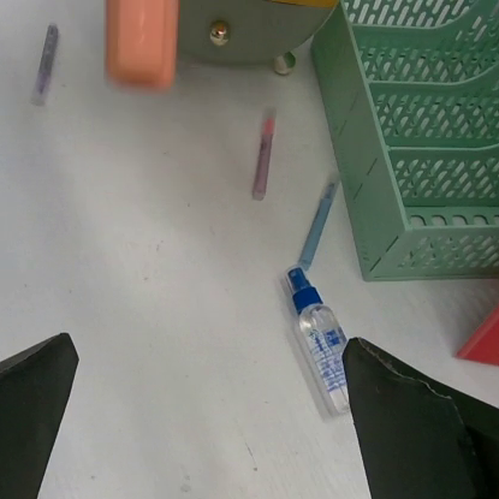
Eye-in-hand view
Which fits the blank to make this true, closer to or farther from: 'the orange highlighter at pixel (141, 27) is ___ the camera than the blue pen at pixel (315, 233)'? Closer to
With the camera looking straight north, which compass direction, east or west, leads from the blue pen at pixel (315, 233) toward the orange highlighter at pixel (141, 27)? West
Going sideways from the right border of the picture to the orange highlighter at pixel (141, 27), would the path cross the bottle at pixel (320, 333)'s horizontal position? Yes
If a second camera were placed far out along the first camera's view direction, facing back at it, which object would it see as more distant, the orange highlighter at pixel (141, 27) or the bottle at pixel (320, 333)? The orange highlighter
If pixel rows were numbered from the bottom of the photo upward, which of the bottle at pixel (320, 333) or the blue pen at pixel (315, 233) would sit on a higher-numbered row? The blue pen
